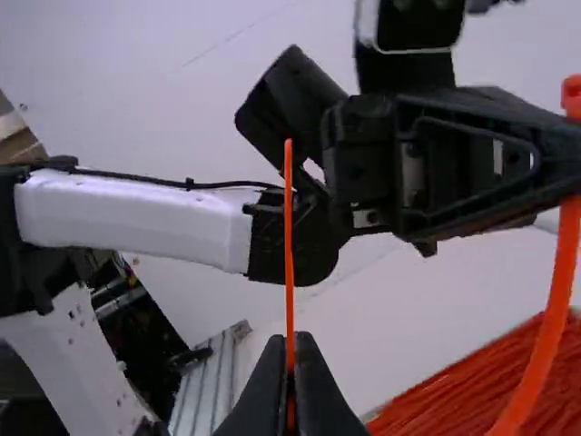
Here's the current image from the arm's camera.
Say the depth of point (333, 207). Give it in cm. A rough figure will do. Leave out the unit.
18
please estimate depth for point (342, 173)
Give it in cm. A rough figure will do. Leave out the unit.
17
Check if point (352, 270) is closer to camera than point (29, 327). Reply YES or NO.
NO
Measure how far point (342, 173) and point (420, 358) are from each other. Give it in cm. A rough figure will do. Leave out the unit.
46
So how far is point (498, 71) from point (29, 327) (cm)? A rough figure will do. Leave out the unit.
74
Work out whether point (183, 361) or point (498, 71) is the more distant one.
point (183, 361)
